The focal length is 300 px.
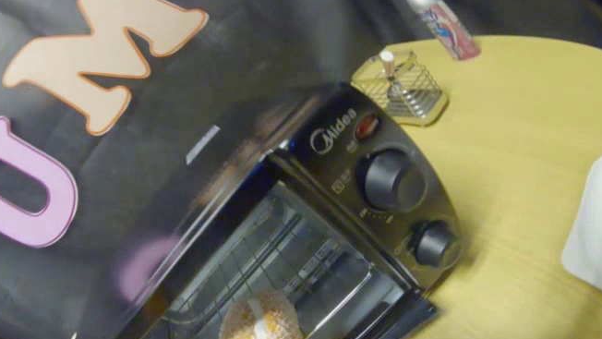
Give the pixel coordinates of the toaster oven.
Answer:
(300, 265)

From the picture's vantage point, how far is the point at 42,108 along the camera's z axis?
49.7 centimetres

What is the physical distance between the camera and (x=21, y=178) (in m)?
0.50

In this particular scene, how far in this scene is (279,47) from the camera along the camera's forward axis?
2.192ft

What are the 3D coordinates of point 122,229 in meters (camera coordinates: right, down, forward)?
(-0.427, 0.147, 0.623)

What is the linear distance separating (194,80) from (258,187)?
22.99 inches

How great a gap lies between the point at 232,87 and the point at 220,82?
0.097 feet

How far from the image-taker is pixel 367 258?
0.16 meters

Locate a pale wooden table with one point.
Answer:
(530,282)

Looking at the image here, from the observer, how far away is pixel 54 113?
0.51 meters

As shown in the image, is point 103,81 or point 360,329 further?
point 103,81

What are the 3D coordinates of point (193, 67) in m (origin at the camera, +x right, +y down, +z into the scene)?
(-0.222, -0.270, 0.611)

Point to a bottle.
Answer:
(439,20)

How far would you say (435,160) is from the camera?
34.1cm

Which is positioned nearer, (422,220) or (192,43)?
(422,220)

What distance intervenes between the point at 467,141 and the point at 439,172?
61mm

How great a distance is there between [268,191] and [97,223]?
0.67 m

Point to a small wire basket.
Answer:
(402,88)

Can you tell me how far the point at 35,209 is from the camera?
52.7 centimetres

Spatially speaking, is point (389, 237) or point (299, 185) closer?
point (299, 185)

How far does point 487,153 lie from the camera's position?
0.29 m
